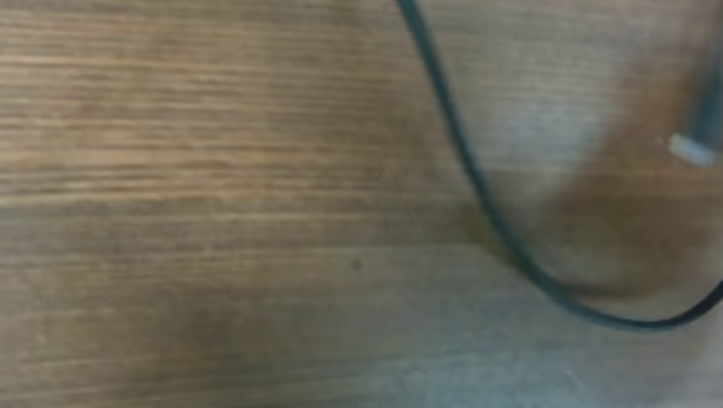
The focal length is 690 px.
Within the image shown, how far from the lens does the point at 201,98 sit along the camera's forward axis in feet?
0.635

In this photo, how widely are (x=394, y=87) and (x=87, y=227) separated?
0.103 meters

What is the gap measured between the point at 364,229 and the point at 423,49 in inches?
2.35

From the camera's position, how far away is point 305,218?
21.3cm

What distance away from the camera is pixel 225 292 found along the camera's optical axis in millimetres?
205

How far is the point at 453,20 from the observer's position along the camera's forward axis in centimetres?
22.7

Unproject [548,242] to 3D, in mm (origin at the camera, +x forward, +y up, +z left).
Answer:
(256, -13, -64)

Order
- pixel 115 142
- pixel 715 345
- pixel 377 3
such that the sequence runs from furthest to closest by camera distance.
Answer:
pixel 715 345 > pixel 377 3 > pixel 115 142

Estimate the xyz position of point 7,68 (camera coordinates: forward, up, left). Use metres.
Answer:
(0.169, 0.036, 0.093)

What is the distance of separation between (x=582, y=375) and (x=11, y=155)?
0.216m

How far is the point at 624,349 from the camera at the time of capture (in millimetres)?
280

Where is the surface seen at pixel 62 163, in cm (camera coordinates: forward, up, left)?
(17.8, 1.1, 8.2)

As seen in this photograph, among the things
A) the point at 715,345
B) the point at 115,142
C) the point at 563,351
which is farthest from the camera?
the point at 715,345

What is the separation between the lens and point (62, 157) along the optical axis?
7.01 inches

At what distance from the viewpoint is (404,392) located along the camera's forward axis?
238mm

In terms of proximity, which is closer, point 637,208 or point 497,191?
point 497,191

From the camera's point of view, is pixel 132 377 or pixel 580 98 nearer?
pixel 132 377

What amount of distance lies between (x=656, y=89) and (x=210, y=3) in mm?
167

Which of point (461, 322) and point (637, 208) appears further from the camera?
point (637, 208)

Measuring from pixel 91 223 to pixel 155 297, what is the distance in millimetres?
29

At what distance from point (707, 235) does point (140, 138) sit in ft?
0.726

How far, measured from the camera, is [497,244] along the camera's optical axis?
0.809ft

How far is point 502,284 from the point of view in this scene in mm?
250
